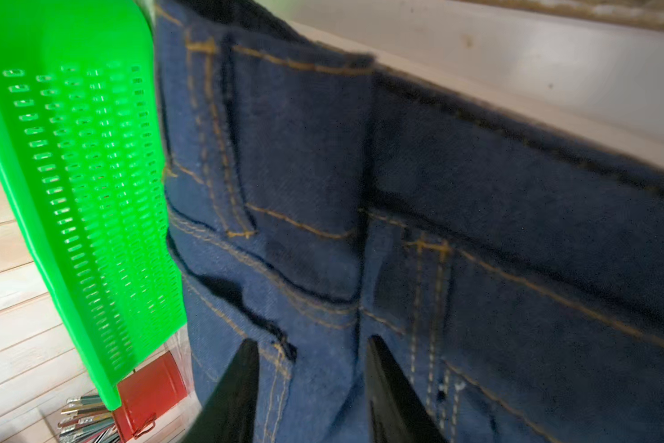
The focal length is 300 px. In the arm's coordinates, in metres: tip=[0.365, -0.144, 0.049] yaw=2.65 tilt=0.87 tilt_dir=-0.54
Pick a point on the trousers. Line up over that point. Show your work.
Trousers: at (551, 275)
Spot straight below the gripper: (355, 312)
Error right in the image ≈ 0.045 m
Error up in the image ≈ 0.039 m
Image right, in the arm's axes = (cos(yaw), sin(yaw)) = (cos(2.65), sin(2.65)) = (-0.882, 0.472)
Image up, in the arm's axes = (-sin(yaw), cos(yaw)) = (-0.472, -0.882)
Move = error right × image right + error up × image up = 0.045 × (-0.882, 0.472) + 0.039 × (-0.472, -0.882) = (-0.058, -0.013) m
Target = tip + move = (0.365, -0.144) + (-0.058, -0.013) = (0.307, -0.157) m
Length of the move = √((-0.058)² + (-0.013)²) = 0.059 m
Lined up before the move (within 0.02 m)? 0.059 ≥ 0.02, so no
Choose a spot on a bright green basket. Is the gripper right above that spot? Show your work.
Bright green basket: at (48, 42)
Spot straight below the gripper: (355, 312)
Error right in the image ≈ -0.178 m
Error up in the image ≈ 0.082 m
Image right, in the arm's axes = (cos(yaw), sin(yaw)) = (cos(2.65), sin(2.65)) = (-0.882, 0.472)
Image up, in the arm's axes = (-sin(yaw), cos(yaw)) = (-0.472, -0.882)
Move = error right × image right + error up × image up = -0.178 × (-0.882, 0.472) + 0.082 × (-0.472, -0.882) = (0.118, -0.156) m
Target = tip + move = (0.365, -0.144) + (0.118, -0.156) = (0.483, -0.300) m
Length of the move = √(0.118² + (-0.156)²) = 0.196 m
Lined up (within 0.02 m)? 0.196 ≥ 0.02, so no
